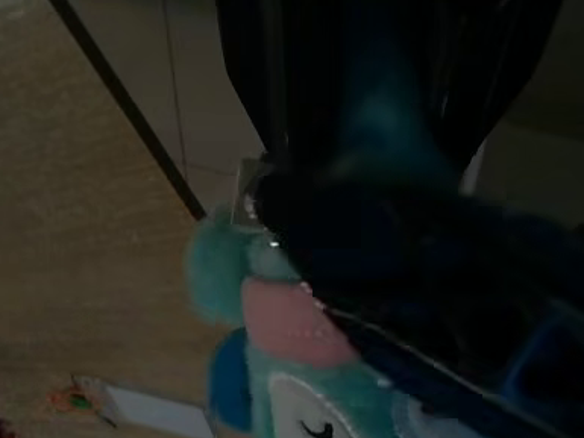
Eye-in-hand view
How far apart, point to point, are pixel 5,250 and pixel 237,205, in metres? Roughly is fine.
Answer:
0.32 m
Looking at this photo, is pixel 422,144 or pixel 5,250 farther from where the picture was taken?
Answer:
Pixel 5,250
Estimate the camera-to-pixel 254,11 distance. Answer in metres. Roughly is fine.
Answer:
0.07 m
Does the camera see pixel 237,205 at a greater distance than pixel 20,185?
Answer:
No
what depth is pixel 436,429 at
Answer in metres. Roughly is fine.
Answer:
0.09 m
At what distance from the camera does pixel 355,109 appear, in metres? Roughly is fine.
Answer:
0.08 m
